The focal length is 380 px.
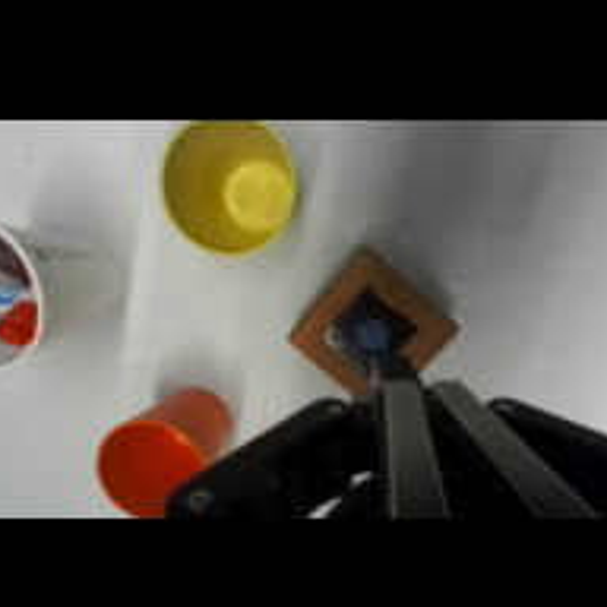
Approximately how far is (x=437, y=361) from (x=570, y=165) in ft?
0.572

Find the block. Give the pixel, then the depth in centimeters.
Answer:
(374, 320), 27.3 centimeters

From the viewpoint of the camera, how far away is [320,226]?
0.306 metres

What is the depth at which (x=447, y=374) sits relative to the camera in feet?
1.025

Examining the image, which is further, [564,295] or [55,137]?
[55,137]

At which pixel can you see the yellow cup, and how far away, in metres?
(229, 184), 0.307 metres

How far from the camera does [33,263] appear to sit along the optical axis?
0.743 ft

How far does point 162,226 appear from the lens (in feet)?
1.056

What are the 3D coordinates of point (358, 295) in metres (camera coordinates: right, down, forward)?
(0.039, -0.005, 0.271)

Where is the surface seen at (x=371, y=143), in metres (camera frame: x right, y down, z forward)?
(0.051, -0.120, 0.292)

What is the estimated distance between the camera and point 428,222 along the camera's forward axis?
0.971ft

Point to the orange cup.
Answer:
(159,456)

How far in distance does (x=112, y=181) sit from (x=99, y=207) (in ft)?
0.078

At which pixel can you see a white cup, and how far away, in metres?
(74, 289), 0.262 metres

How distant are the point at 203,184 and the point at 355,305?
13.7 cm

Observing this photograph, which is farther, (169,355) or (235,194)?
(169,355)

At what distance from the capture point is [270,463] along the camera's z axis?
0.090 metres

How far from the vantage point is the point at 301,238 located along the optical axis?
1.016ft

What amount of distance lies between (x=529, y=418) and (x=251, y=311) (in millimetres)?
249

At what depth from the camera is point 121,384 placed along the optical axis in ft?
1.149

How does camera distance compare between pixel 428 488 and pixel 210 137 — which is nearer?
pixel 428 488
